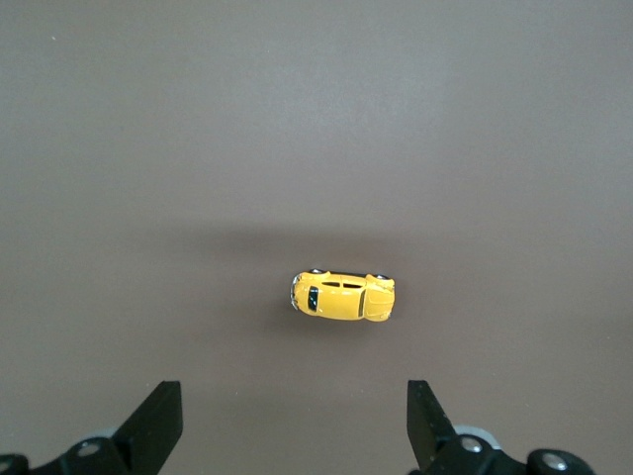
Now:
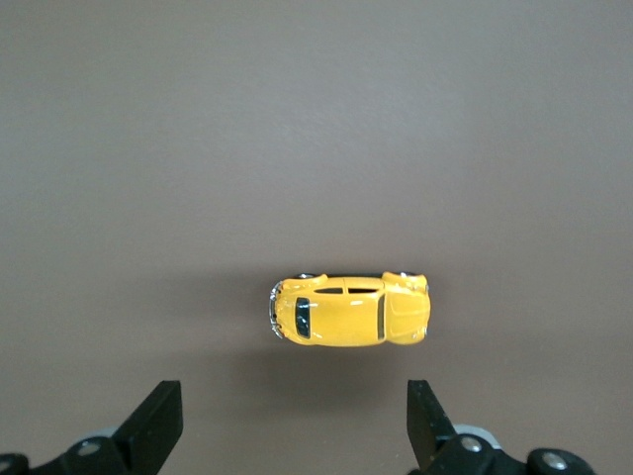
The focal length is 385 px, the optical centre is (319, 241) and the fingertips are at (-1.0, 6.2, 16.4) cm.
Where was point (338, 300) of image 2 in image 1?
[336, 290]
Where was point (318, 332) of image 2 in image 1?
[321, 308]
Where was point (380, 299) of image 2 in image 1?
[362, 292]
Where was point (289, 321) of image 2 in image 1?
[303, 299]
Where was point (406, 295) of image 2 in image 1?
[379, 291]
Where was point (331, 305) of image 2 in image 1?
[331, 292]
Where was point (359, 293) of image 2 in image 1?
[349, 287]
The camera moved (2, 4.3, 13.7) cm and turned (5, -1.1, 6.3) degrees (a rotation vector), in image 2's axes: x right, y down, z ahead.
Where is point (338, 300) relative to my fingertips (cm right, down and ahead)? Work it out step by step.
Same point in image 1: (336, 290)
Lens distortion: small
With the camera's turn undone = (336, 290) rotated by (-5, 1.1, -6.3) degrees = (351, 322)
Shift in y = 322 - 300 = 22 px
Pixels from centre = 322 - 241 = 81 px
Depth = (focal length * move down - pixels from centre * move ahead) / shift = (385 * 4.3 - 81 * 13.7) / 22 = (1655.5 - 1109.7) / 22 = 545.8 / 22 = 24.8 cm
Right of the camera = (x - centre x) * depth / focal length = (338 - 319) * 24.8 / 385 = 1.2 cm
Down from the camera = (y - centre y) * depth / focal length = (300 - 241) * 24.8 / 385 = 3.8 cm
From the fingertips = (right, down, depth) - fingertips = (1.2, 3.8, 24.8) - (-1.0, 6.2, 16.4) = (2.2, -2.4, 8.4) cm
Is that point where the fingertips would close? no
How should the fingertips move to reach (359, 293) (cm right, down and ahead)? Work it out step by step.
Same point in image 1: (349, 287)
Lens distortion: small
With the camera's turn undone = (349, 287) rotated by (-5, 1.1, -6.3) degrees = (364, 318)
Shift in y = 318 - 293 = 25 px
Pixels from centre = 318 - 241 = 77 px
Depth = (focal length * move down - pixels from centre * move ahead) / shift = (385 * 4.3 - 77 * 13.7) / 25 = (1655.5 - 1054.9) / 25 = 600.6 / 25 = 24.0 cm
Right of the camera = (x - centre x) * depth / focal length = (359 - 319) * 24.0 / 385 = 2.5 cm
Down from the camera = (y - centre y) * depth / focal length = (293 - 241) * 24.0 / 385 = 3.2 cm
From the fingertips = (right, down, depth) - fingertips = (2.5, 3.2, 24.0) - (-1.0, 6.2, 16.4) = (3.5, -3.0, 7.6) cm
Is that point where the fingertips would close? no
